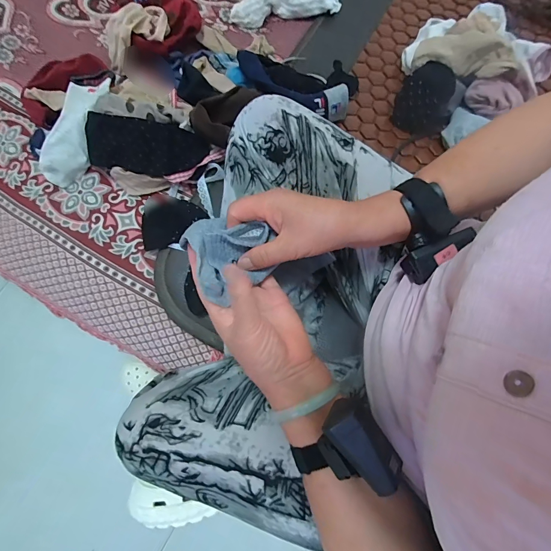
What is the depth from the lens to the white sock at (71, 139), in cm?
53.0
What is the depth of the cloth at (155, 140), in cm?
48.9
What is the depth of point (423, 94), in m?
0.51
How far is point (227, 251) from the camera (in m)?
0.31
